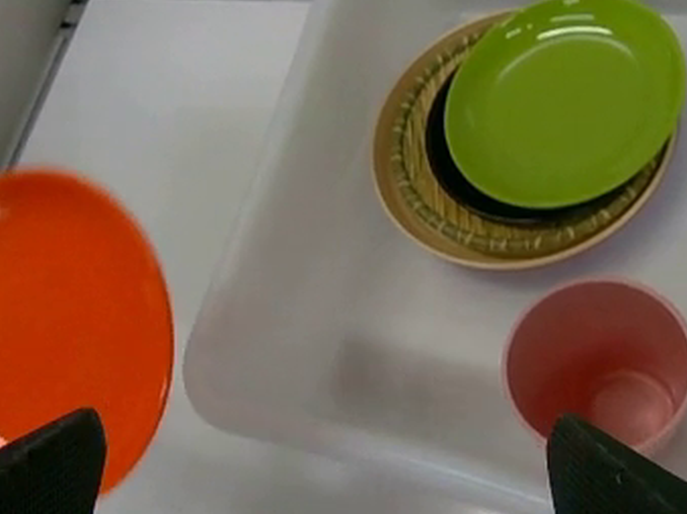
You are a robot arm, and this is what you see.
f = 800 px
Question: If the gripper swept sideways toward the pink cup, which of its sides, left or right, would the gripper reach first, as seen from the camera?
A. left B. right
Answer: A

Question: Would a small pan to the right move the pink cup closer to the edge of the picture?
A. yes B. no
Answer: B

